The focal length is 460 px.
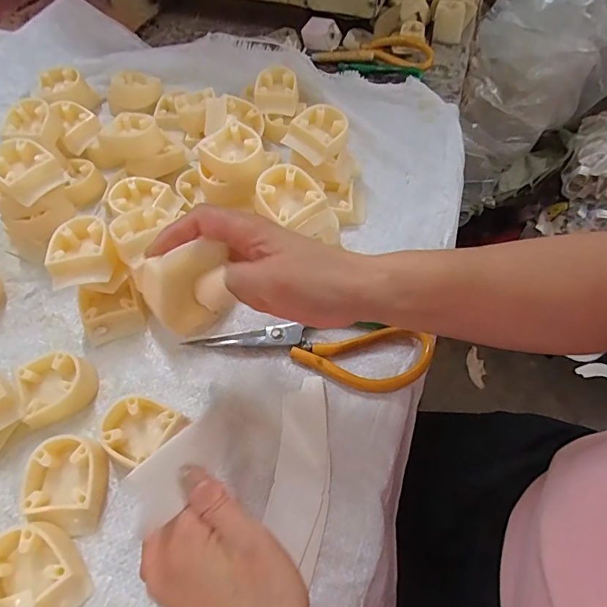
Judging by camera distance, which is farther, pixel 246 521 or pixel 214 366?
pixel 214 366

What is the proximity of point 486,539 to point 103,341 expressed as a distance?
1.132 ft

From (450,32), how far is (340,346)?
1.628ft

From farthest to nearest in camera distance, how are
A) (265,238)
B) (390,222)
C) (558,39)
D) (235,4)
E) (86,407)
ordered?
1. (558,39)
2. (235,4)
3. (390,222)
4. (86,407)
5. (265,238)

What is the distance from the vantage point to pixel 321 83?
551 mm

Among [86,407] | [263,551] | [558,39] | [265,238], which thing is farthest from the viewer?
[558,39]

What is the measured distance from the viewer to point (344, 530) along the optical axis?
0.965ft

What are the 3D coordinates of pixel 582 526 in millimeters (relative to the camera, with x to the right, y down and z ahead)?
(165, 132, 269)

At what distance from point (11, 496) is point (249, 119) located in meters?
0.402

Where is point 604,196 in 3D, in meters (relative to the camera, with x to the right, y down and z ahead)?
(0.683, -0.242, 1.030)

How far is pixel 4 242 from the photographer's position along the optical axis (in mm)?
435

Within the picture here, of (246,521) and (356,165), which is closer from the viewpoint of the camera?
(246,521)

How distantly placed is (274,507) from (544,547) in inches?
6.60

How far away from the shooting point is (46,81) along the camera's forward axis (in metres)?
0.530

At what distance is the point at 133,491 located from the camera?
20.8cm

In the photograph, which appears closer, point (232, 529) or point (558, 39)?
point (232, 529)

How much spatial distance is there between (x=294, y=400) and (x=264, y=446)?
0.129ft

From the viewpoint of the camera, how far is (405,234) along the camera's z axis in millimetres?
431

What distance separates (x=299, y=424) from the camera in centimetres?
32.6

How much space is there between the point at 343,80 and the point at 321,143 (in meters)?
0.186

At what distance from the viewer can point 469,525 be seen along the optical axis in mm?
375

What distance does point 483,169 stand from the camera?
1015 mm

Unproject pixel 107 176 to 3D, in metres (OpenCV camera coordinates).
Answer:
(-0.208, -0.135, 0.485)
